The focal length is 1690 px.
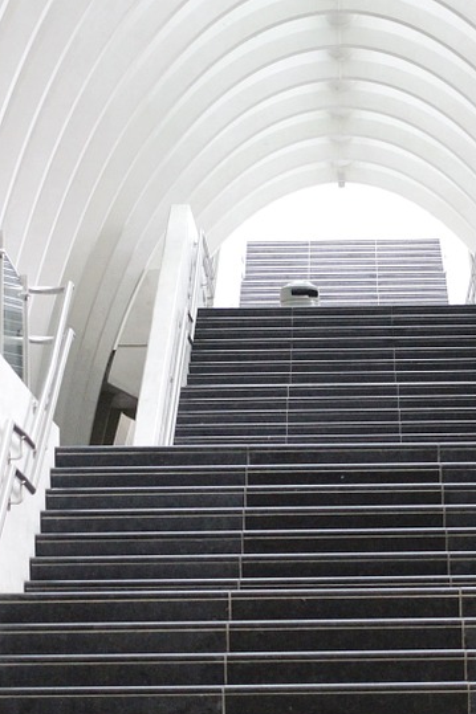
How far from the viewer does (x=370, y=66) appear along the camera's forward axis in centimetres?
3539

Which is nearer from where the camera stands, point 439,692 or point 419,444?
point 439,692

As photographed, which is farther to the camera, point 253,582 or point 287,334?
point 287,334

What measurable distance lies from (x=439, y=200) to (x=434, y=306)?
21.7m

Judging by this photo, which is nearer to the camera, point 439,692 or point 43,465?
point 439,692

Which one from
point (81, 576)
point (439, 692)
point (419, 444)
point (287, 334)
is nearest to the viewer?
point (439, 692)

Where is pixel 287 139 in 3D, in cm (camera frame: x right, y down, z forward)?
(112, -488, 3847)

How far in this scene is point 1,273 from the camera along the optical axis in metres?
10.3

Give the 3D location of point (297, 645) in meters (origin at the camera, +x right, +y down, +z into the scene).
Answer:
(0.32, 1.54, 8.92)

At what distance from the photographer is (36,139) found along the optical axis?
78.8 feet

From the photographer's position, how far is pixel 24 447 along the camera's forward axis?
985 cm

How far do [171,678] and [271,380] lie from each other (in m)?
7.93

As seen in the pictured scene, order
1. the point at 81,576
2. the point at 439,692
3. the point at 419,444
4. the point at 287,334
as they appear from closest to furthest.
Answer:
the point at 439,692 < the point at 81,576 < the point at 419,444 < the point at 287,334

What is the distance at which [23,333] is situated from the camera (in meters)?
10.6

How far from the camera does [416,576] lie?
32.1ft

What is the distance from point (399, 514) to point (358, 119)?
2845 cm

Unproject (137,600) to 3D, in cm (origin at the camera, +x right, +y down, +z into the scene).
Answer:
(-56, 135, 932)

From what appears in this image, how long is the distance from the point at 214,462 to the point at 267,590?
7.43 feet

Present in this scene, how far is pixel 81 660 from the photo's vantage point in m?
8.69

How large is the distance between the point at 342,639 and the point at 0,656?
1810 mm

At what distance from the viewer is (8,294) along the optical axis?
10372 mm

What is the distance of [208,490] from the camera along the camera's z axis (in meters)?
10.9

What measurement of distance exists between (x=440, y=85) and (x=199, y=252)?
16311mm
